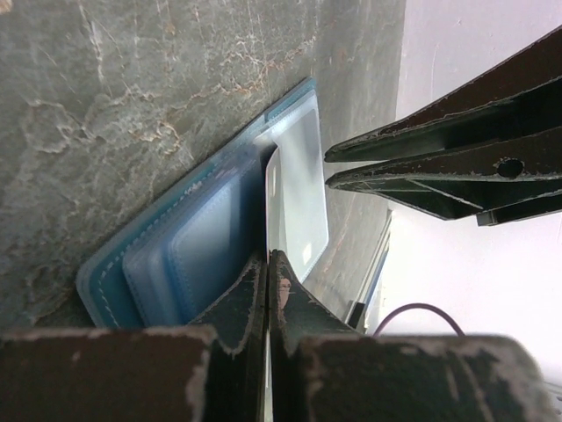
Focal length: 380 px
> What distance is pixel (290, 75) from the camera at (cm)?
17.9 cm
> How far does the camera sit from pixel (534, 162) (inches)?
6.0 in
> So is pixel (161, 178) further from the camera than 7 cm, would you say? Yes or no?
Yes
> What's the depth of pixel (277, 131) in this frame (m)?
0.165 m
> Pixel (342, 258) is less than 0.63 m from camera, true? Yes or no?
Yes
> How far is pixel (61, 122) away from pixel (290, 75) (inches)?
4.8 in
